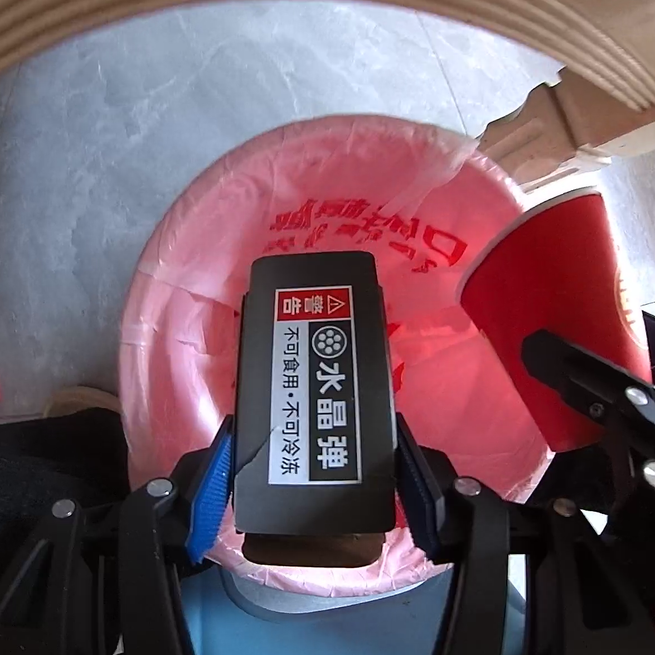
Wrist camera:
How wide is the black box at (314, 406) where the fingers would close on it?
That'd be about 1.9 in.

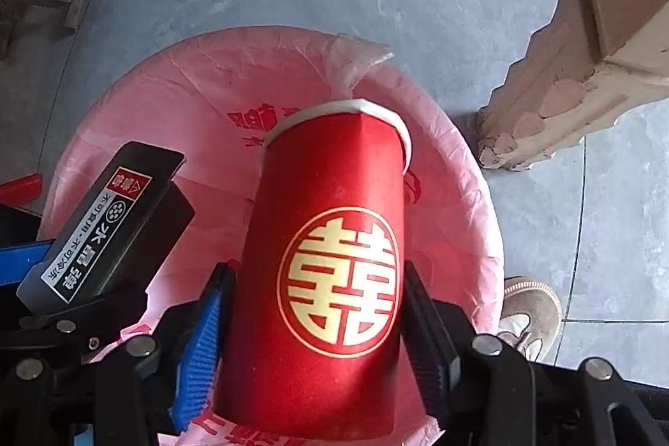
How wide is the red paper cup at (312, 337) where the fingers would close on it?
That'd be about 1.6 in.

